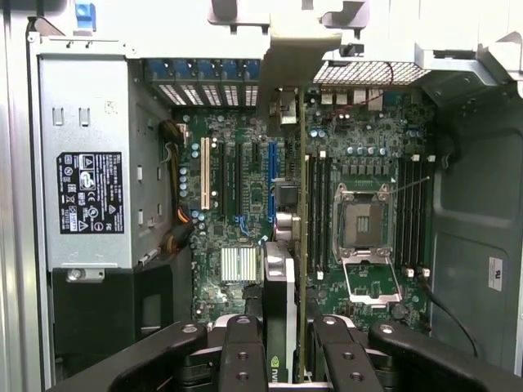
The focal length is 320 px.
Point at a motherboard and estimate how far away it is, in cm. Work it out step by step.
Pixel: (369, 159)
Edge pixels: (182, 207), (430, 211)
Span in pixels = √((430 - 182)² + (211 - 207)²) = 248 px
Real span ≈ 31.3 cm
Distance = focal length · real span / span in pixels = 320 · 31.3 / 248 = 40.4 cm
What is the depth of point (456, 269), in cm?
36.9
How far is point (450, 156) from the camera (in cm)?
38.1
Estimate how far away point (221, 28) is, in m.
0.407
